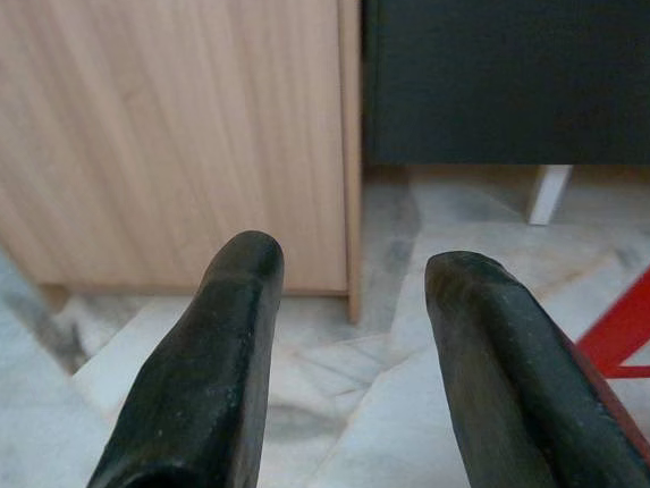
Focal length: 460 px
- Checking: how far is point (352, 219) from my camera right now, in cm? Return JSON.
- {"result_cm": 63.0}
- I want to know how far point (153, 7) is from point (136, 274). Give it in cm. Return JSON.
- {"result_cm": 44.4}
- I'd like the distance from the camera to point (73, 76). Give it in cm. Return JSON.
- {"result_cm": 50.5}
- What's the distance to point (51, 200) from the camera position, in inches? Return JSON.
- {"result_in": 25.5}
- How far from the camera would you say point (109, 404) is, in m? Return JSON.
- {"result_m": 0.716}
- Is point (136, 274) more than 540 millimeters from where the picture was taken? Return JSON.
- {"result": true}
